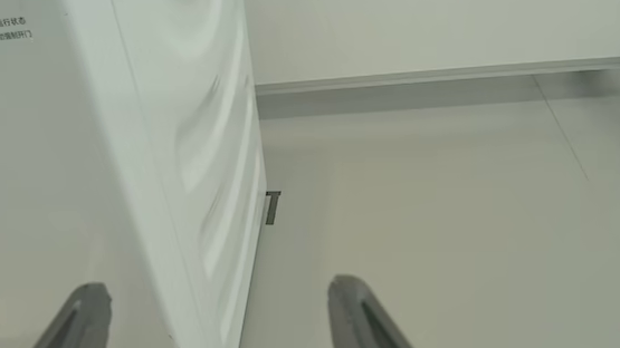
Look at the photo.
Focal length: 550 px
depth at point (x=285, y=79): 89.6cm
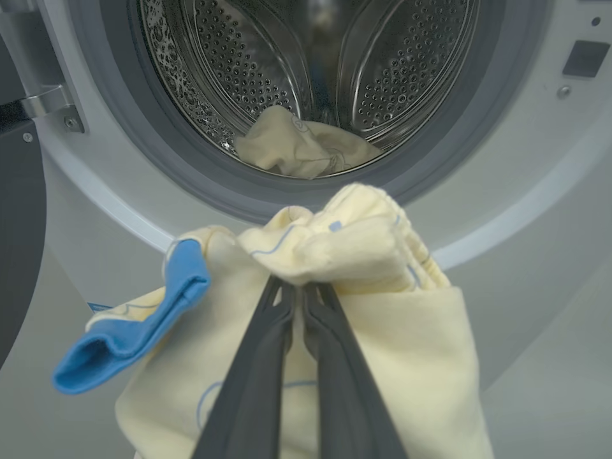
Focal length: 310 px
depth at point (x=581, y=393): 49.4cm
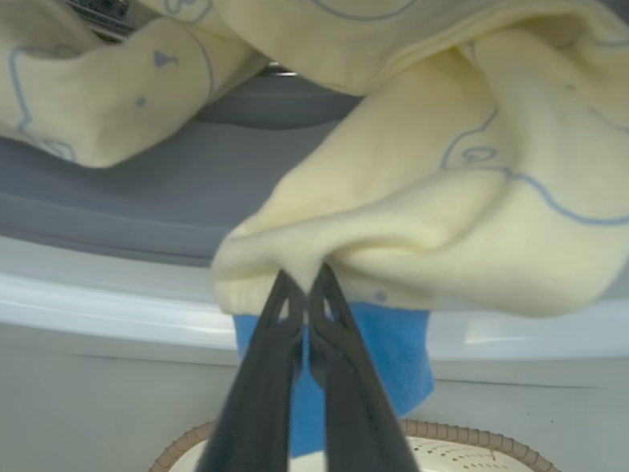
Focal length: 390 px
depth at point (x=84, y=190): 12.1cm
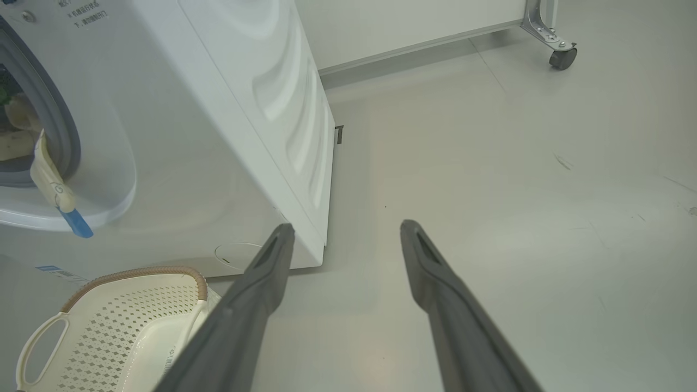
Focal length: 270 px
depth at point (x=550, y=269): 39.5cm
